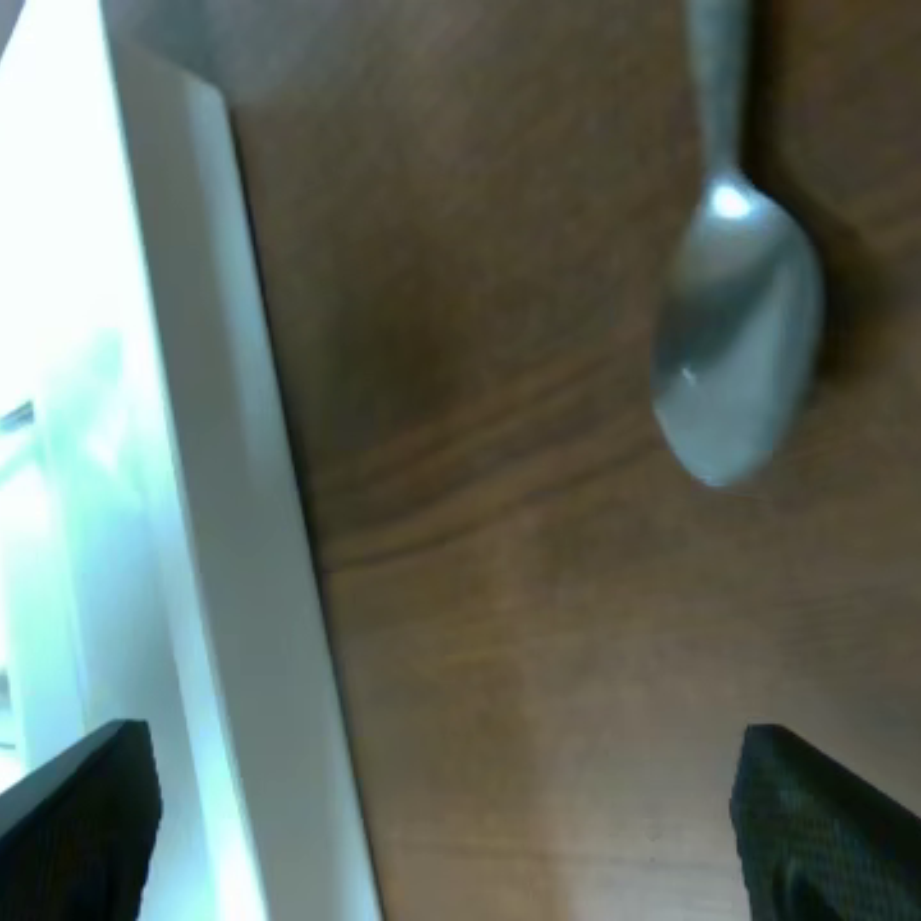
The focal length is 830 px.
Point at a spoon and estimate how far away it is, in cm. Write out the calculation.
Pixel: (738, 323)
Opposite edges: (683, 238), (811, 251)
Apparent size = √((811 − 683)² + (251 − 238)²) = 129 px
Actual size ≈ 2.0 cm
Distance from the camera = focal length × actual size ÷ apparent size = 830 × 2.0 ÷ 129 = 12.9 cm
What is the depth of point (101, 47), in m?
0.20
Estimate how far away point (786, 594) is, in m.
0.13
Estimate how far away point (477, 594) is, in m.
0.18
